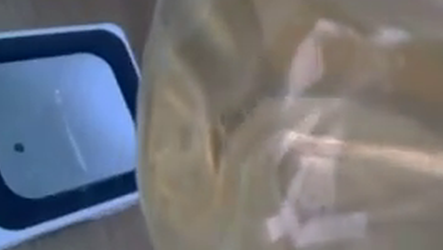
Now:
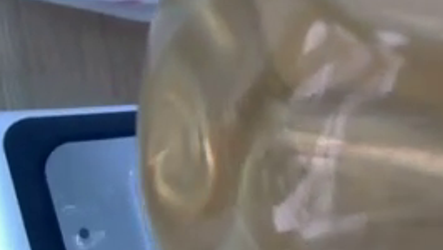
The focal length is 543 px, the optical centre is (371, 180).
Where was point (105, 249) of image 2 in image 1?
[32, 157]
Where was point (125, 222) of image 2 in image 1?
[48, 134]
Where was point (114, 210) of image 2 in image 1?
[36, 124]
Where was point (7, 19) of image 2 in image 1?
out of view
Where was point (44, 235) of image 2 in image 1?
out of view
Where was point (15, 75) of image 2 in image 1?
out of view
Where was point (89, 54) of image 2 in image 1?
out of view
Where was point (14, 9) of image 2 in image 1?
out of view
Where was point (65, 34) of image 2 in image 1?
out of view
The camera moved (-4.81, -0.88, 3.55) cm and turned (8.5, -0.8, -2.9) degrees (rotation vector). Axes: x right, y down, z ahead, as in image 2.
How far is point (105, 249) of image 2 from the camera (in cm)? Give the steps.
In image 1: (32, 157)
Lens distortion: too large to triangulate
Depth by eye ~ 21.5 cm
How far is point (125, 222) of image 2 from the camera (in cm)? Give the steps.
In image 1: (48, 134)
Lens distortion: small
Without the rotation = (48, 134) rotated by (-8.5, 0.8, 2.9) degrees = (60, 199)
Disparity in x = 60 - 125 = -65 px
Pixels from centre = 60 - 371 = -311 px
Depth = (focal length * move right - pixels from centre * move ahead) / disparity = (543 * (-4.81) - (-311) * 3.55) / (-65) = (-2611.83 - (-1104.05)) / (-65) = -1507.78 / (-65) = 23.2 cm
